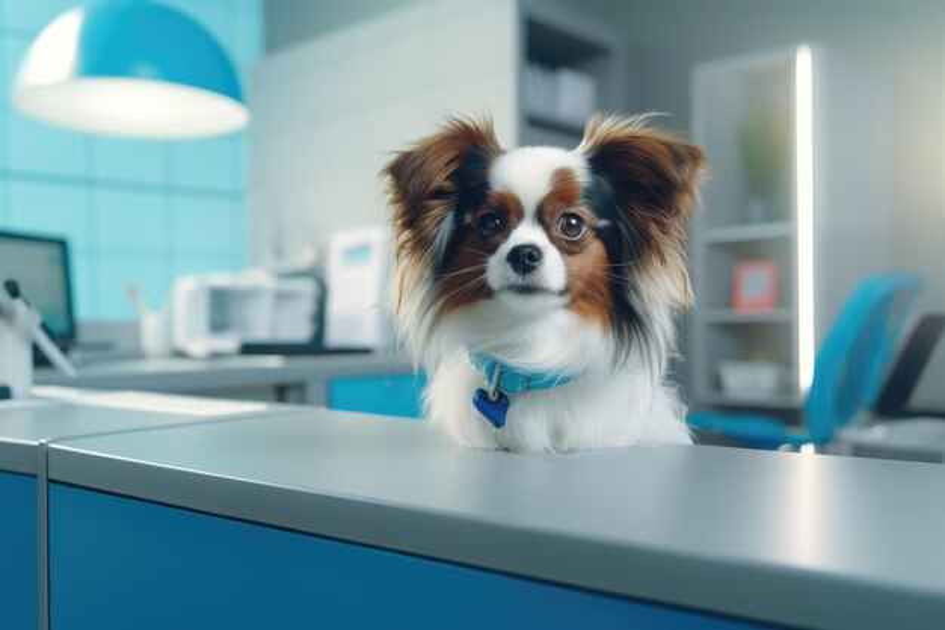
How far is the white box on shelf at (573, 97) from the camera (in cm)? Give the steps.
Edge pixels: (576, 70), (576, 125)
True span parallel to the image plane: about 28.0 cm
Span in pixels = 125 - 70 = 55 px
Focal length: about 790 px
Distance from the camera = focal length * true span / span in pixels = 790 * 28.0 / 55 = 402.2 cm
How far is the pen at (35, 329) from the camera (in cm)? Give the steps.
Edge pixels: (5, 281), (72, 377)
True span parallel to the image plane: about 20.9 cm
Span in pixels = sqrt((72 - 5)^2 + (377 - 281)^2) = 117 px
Distance from the camera = focal length * true span / span in pixels = 790 * 20.9 / 117 = 141.1 cm
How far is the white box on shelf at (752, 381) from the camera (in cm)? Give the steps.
Edge pixels: (717, 376), (786, 378)
True span parallel to the image plane: about 29.9 cm
Span in pixels = sqrt((786 - 717)^2 + (378 - 376)^2) = 69 px
Distance from the camera = focal length * true span / span in pixels = 790 * 29.9 / 69 = 342.3 cm
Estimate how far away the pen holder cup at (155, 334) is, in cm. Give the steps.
Edge pixels: (152, 311), (152, 356)
True span parallel to the image plane: about 16.9 cm
Span in pixels = 356 - 311 = 45 px
Distance from the camera = focal length * true span / span in pixels = 790 * 16.9 / 45 = 296.7 cm
